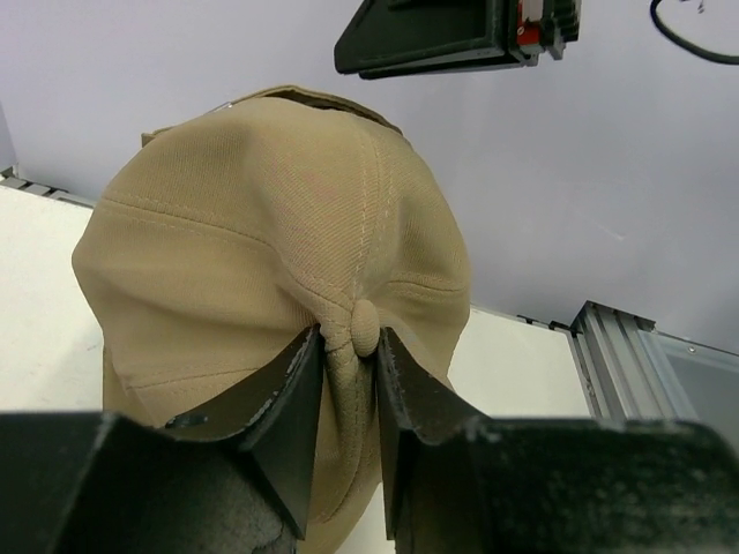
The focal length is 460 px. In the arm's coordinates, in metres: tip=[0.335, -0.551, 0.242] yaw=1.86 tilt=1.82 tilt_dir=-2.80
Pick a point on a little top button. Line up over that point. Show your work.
Little top button: pixel (365, 320)
Where the gripper would land: (351, 334)
Gap right in the picture ~ 0.003 m
Gap up in the picture ~ -0.002 m
Picture right, in the arm's axes = (cos(yaw), sin(yaw)) = (cos(1.86), sin(1.86)) = (-0.285, 0.958)
Picture up, in the arm's axes = (-sin(yaw), cos(yaw)) = (-0.958, -0.285)
Move = gap right * picture right + gap up * picture up = 0.003 * (-0.285, 0.958) + (-0.002) * (-0.958, -0.285) = (0.001, 0.003) m
Target = tip + move = (0.335, -0.551) + (0.001, 0.003) = (0.336, -0.548) m
Length of the move = sqrt(0.001**2 + 0.003**2) = 0.003 m
Lined up before moving (within 0.02 m)? 0.003 < 0.02, so yes
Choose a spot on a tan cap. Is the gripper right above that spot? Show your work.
Tan cap: pixel (283, 212)
Where the gripper would land: (351, 334)
Gap right in the picture ~ -0.029 m
Gap up in the picture ~ 0.018 m
Picture right, in the arm's axes = (cos(yaw), sin(yaw)) = (cos(1.86), sin(1.86)) = (-0.285, 0.958)
Picture up, in the arm's axes = (-sin(yaw), cos(yaw)) = (-0.958, -0.285)
Move = gap right * picture right + gap up * picture up = -0.029 * (-0.285, 0.958) + 0.018 * (-0.958, -0.285) = (-0.009, -0.033) m
Target = tip + move = (0.335, -0.551) + (-0.009, -0.033) = (0.326, -0.584) m
Length of the move = sqrt((-0.009)**2 + (-0.033)**2) = 0.034 m
Lined up (within 0.02 m)? 0.034 >= 0.02, so no
